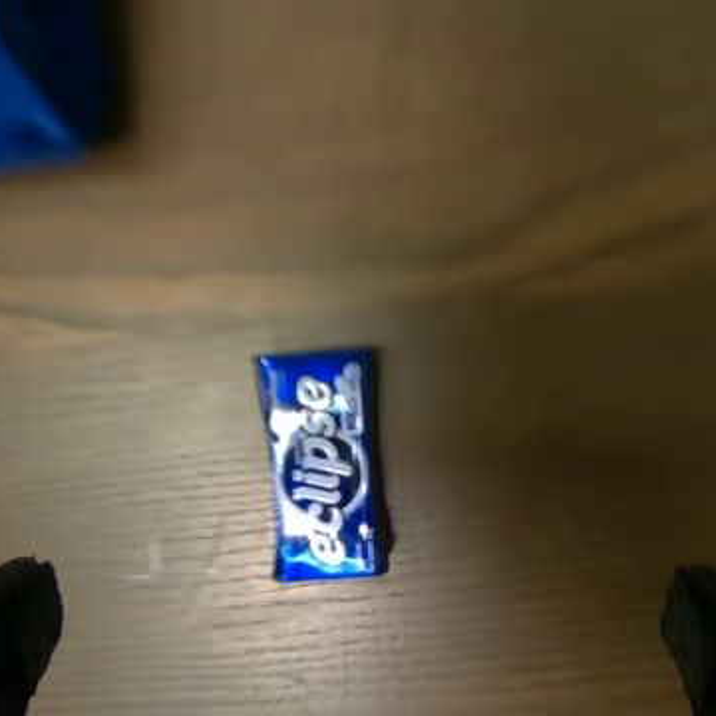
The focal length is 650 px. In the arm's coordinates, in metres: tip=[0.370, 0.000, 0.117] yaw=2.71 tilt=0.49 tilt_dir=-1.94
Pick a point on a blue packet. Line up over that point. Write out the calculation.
Blue packet: at (323, 468)
Going straight down, the gripper lands at: (383, 446)
Error right in the picture ~ -0.020 m
Error up in the picture ~ -0.005 m
Picture right, in the arm's axes = (cos(yaw), sin(yaw)) = (cos(2.71), sin(2.71)) = (-0.908, 0.418)
Picture up, in the arm's axes = (-sin(yaw), cos(yaw)) = (-0.418, -0.908)
Move = error right * picture right + error up * picture up = -0.020 * (-0.908, 0.418) + (-0.005) * (-0.418, -0.908) = (0.020, -0.004) m
New position = tip + move = (0.370, 0.000) + (0.020, -0.004) = (0.390, -0.004) m
Length of the move = sqrt(0.020**2 + (-0.004)**2) = 0.02040 m
Lined up before moving (within 0.02 m)? 0.02040 >= 0.02, so no
